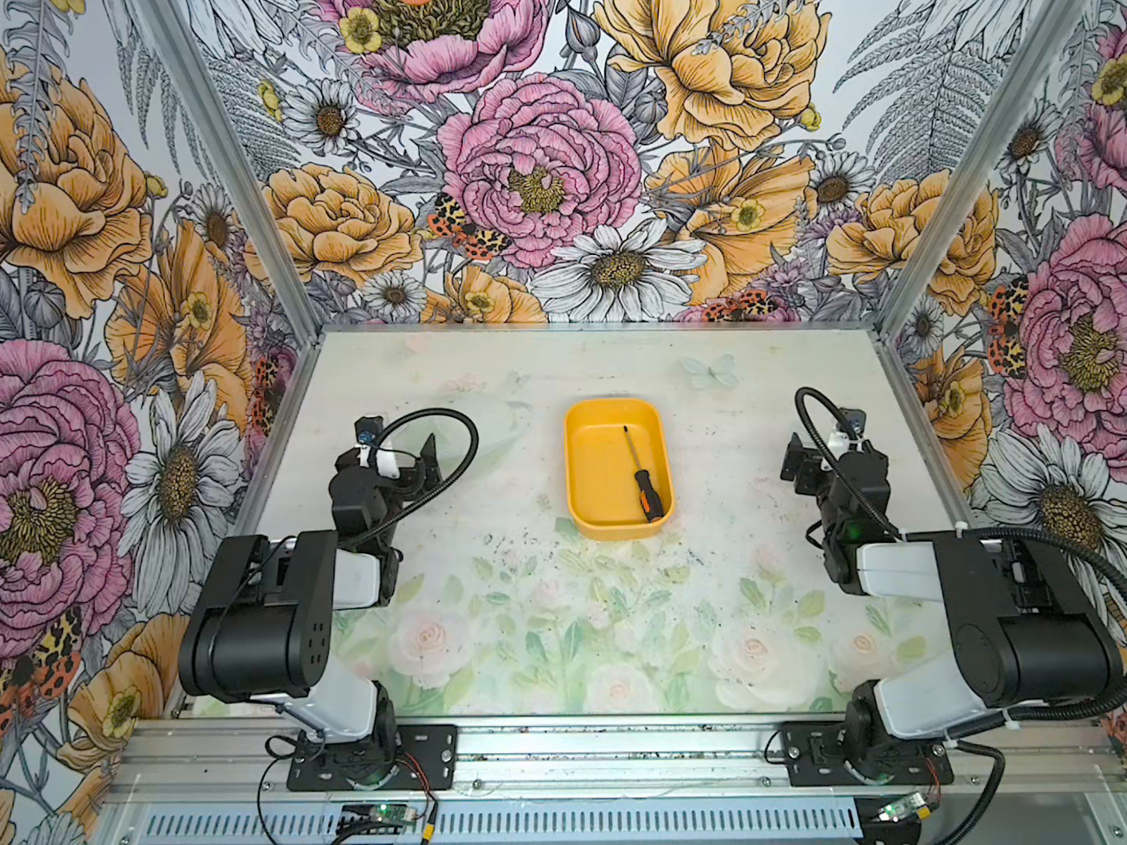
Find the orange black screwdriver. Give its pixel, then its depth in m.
(653, 511), 0.949 m
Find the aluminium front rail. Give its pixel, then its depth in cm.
(494, 758), 76.6 cm
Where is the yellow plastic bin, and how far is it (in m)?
(603, 495), 0.984 m
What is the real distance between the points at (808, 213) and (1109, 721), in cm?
83.6
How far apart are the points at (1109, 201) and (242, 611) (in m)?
1.058
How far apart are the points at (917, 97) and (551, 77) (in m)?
0.558
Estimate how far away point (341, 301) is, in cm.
123.4
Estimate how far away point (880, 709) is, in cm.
65.4
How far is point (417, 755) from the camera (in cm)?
74.8
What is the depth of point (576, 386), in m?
1.139
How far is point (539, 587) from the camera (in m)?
0.897
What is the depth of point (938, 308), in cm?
112.4
